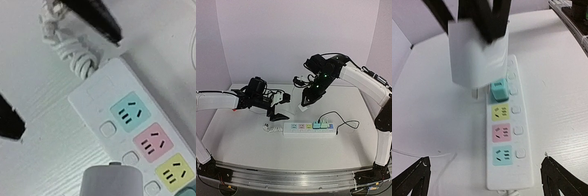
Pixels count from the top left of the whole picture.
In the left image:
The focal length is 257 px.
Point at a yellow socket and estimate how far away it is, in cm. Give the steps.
Position in the image: (175, 173)
Opposite edges: (162, 182), (188, 164)
Apparent size = sqrt((188 - 162)^2 + (182 - 164)^2) = 32 px
Real size: about 3.5 cm
Depth = focal length * real size / apparent size = 257 * 3.5 / 32 = 28.1 cm
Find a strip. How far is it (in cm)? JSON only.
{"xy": [98, 98], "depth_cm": 28.5}
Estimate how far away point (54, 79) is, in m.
0.326
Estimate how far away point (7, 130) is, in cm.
15.6
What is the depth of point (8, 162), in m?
0.343
